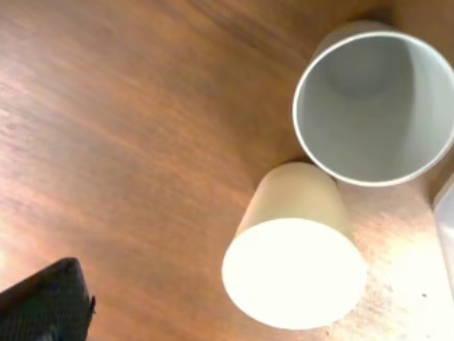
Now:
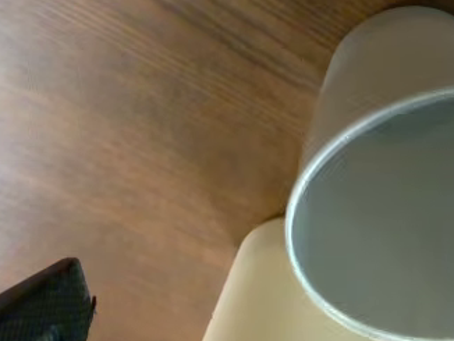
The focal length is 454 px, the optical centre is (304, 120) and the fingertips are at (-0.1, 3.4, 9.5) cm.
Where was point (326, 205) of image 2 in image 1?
[313, 131]
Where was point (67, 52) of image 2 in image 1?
[159, 52]
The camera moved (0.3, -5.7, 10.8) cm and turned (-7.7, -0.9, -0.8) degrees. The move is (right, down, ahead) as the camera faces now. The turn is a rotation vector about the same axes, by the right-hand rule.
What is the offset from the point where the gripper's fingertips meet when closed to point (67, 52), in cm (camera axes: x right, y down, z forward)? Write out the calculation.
Match in image 1: (159, 52)
Lens distortion: small
Without the rotation = (159, 52) rotated by (7.7, 0.9, 0.8) degrees = (164, -14)
Shift in x = 164 - 67 = 97 px
Pixels from centre = 164 - 304 = -140 px
Depth = (focal length × move right - pixels from centre × move ahead) / shift = (454 × 0.3 - (-140) × 10.8) / 97 = (136.2 - (-1512)) / 97 = 1648.2 / 97 = 17.0 cm
Right of the camera = (x - centre x) × depth / focal length = (67 - 304) × 17.0 / 454 = -8.9 cm
Down from the camera = (y - centre y) × depth / focal length = (52 - 120) × 17.0 / 454 = -2.5 cm
From the fingertips = (right, down, depth) - fingertips = (-8.9, -2.5, 17.0) - (-0.1, 3.4, 9.5) = (-8.8, -5.9, 7.5) cm
Between the fingers? no
